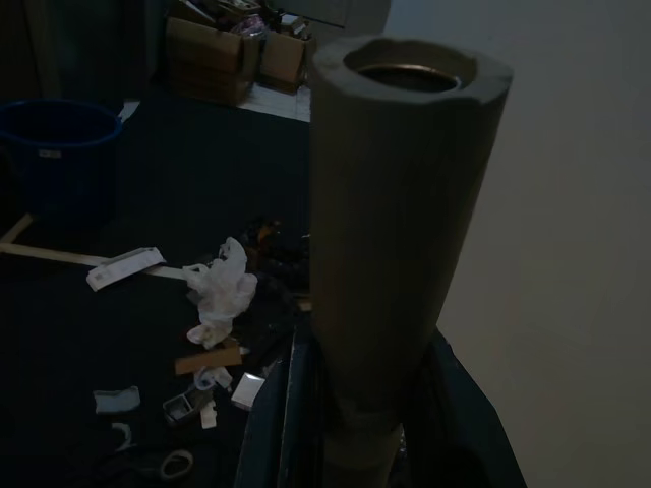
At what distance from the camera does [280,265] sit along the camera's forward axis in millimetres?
885

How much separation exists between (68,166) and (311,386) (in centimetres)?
91.6

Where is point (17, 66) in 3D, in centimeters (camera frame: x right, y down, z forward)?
(-68.0, -38.0, 92.0)

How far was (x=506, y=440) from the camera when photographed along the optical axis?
0.067 m

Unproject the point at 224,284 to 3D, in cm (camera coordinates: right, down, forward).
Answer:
(-19.2, 8.6, 78.4)

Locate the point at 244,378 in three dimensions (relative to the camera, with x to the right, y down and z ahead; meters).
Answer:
(-0.136, 0.234, 0.694)

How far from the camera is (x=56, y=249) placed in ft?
2.809

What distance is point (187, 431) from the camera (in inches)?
24.36

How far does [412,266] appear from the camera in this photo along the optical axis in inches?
2.41

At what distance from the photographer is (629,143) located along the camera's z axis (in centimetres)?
45.2

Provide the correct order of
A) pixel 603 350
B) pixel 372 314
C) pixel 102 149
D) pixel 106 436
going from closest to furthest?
pixel 372 314, pixel 603 350, pixel 106 436, pixel 102 149

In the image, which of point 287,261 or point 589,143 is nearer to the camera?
point 589,143

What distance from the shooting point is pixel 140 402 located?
638 millimetres

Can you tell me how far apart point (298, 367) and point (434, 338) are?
0.088 feet

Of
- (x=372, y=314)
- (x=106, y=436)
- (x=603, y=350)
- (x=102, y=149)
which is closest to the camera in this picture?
(x=372, y=314)

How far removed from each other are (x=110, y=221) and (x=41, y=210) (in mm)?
133

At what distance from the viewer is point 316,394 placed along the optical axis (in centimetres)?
7.3

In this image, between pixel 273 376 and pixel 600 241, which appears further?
pixel 600 241

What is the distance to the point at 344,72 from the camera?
6.2cm

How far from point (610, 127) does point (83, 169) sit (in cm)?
88.9

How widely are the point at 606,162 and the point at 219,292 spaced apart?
0.633 metres

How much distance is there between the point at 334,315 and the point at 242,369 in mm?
698

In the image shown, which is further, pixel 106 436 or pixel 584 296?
pixel 106 436
